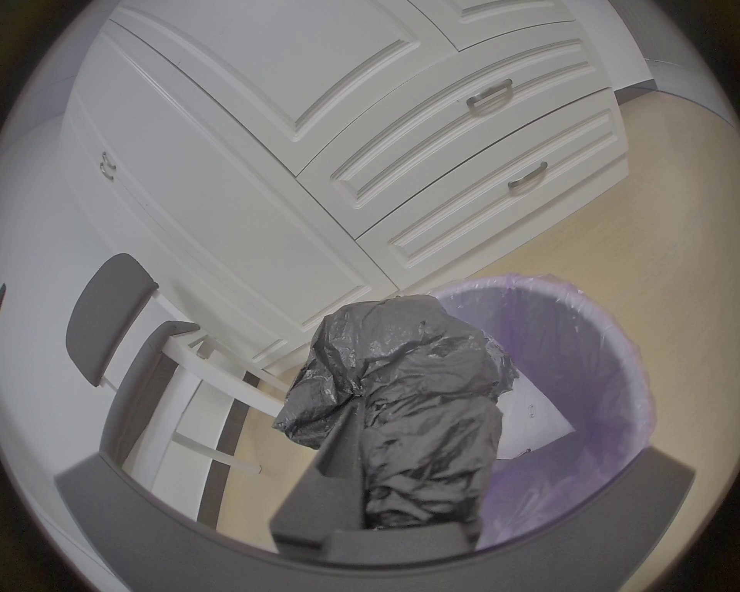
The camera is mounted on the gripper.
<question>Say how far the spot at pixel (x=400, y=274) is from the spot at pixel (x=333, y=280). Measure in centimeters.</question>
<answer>17cm</answer>
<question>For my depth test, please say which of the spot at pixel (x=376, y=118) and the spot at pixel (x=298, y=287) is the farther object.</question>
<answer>the spot at pixel (x=298, y=287)</answer>
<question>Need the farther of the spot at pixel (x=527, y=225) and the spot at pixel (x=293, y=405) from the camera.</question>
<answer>the spot at pixel (x=527, y=225)</answer>
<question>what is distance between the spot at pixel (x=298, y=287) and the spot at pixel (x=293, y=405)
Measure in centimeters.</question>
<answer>49cm</answer>
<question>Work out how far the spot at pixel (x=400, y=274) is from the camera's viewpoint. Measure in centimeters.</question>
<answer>49cm</answer>
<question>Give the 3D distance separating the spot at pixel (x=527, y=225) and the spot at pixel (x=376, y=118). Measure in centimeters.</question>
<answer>41cm</answer>
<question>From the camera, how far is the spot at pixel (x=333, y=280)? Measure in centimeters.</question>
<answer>52cm</answer>
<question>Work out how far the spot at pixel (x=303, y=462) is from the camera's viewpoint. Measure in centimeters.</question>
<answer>44cm</answer>
